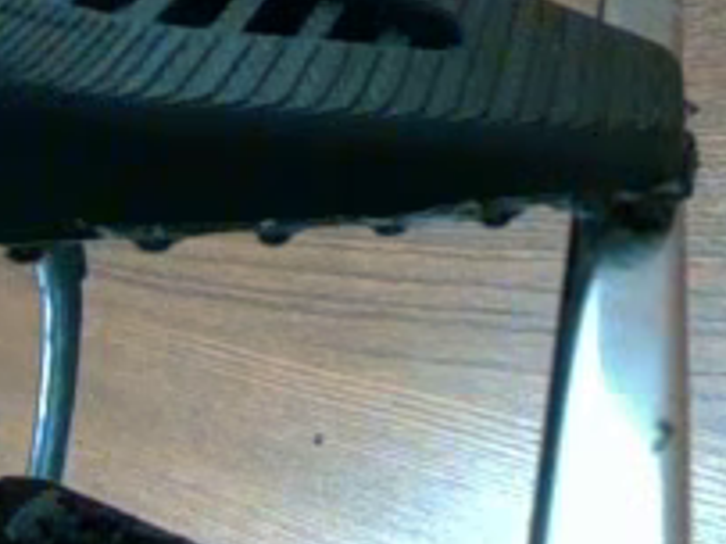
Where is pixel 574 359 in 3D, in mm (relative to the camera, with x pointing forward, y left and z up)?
(77, -14, -6)

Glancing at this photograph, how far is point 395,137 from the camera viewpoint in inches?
2.58

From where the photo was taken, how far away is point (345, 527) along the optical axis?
0.35 metres

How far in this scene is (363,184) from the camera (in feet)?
0.22

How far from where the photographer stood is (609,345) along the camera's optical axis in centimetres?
7.6

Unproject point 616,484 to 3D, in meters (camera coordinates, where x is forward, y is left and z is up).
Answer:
(0.073, -0.016, -0.014)

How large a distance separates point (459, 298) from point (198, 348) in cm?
12.7

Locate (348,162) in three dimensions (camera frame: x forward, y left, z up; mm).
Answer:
(66, 0, 6)

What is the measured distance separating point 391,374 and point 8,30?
268 mm

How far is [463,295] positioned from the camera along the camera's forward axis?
0.987 feet

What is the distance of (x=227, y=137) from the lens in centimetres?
6.3

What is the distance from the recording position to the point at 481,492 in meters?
0.30

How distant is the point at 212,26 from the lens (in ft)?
0.25

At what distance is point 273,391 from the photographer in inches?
14.64
